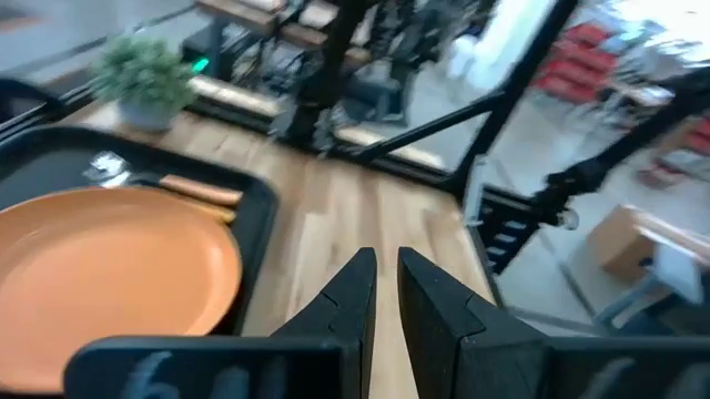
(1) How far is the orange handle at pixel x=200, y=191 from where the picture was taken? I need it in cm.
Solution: 52 centimetres
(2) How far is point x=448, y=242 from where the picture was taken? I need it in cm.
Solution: 65 centimetres
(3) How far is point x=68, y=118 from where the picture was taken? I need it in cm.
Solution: 56 centimetres
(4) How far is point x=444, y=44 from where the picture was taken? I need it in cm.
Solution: 165 centimetres
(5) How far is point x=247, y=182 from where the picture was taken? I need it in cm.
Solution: 57 centimetres
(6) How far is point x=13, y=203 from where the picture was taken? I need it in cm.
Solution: 41 centimetres
